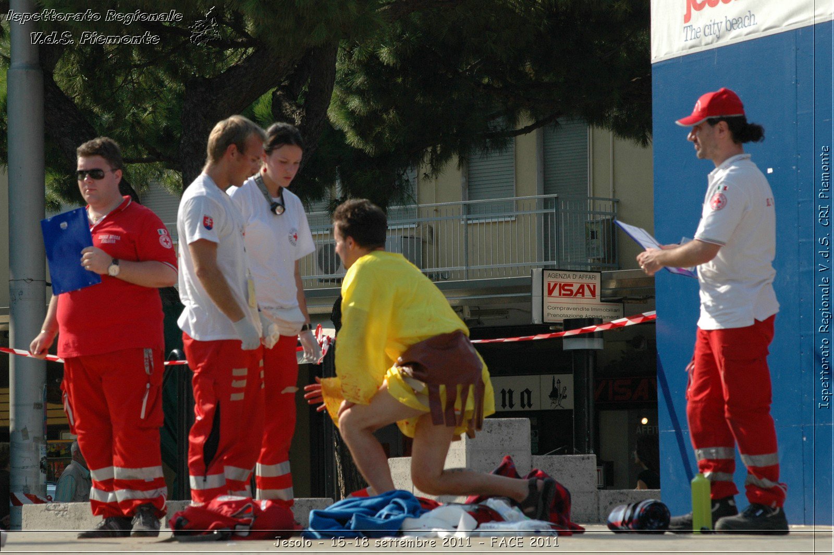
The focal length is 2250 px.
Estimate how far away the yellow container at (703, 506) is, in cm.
984.4
